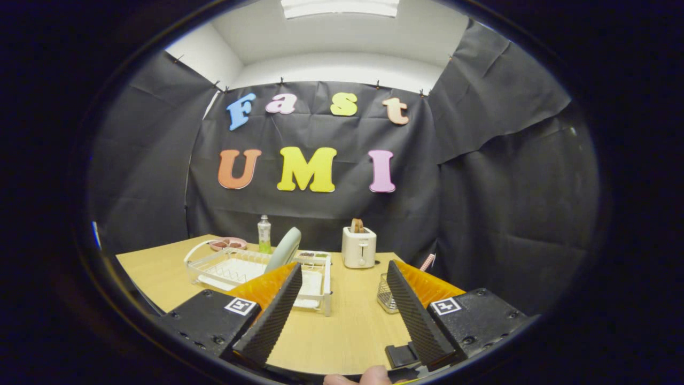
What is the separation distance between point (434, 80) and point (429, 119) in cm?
73.2

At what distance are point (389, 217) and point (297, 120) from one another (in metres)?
0.94

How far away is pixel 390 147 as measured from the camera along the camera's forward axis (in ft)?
3.50

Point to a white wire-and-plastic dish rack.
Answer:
(235, 269)

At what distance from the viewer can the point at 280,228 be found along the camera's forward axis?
0.94m

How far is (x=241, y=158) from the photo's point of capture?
3.051ft

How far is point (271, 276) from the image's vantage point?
0.346 feet

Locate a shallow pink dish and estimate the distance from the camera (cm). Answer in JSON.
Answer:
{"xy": [228, 244], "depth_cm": 70.2}

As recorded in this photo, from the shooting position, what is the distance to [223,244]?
66.7cm

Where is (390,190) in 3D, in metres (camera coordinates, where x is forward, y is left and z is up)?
(1.036, -0.266, 0.046)

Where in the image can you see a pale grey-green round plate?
(284, 248)

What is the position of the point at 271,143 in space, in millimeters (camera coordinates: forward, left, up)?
(966, 476, 393)

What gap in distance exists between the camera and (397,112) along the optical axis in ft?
3.60

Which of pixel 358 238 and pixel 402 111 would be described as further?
pixel 402 111

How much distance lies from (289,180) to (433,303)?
99.8cm

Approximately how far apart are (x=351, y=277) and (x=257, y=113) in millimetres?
1276

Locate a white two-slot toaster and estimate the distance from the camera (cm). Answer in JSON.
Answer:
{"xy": [358, 246], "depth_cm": 64.8}

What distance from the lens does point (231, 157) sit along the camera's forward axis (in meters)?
0.92

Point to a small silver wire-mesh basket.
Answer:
(385, 295)

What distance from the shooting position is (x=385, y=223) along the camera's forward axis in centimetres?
102.0

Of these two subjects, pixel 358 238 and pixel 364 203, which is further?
pixel 364 203
